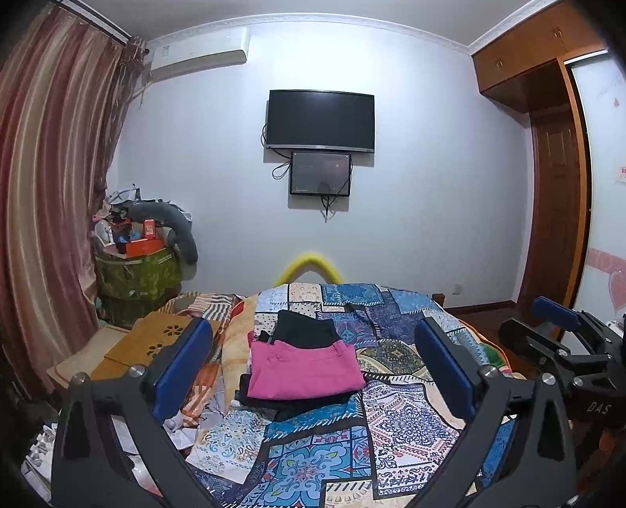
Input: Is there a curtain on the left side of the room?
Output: Yes, a curtain hangs on the left side.
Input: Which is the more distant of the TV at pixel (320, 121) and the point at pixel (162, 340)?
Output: the TV
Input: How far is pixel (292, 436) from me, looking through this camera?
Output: 0.36 metres
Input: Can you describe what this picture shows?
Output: It shows a bedroom with folded clothes on a patterned bed, a screen on the far wall, and dark gripper parts in the foreground.
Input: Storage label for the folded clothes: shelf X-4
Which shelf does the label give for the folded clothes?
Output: The label gives shelf X-4.
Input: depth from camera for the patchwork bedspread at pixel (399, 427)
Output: 0.32 metres
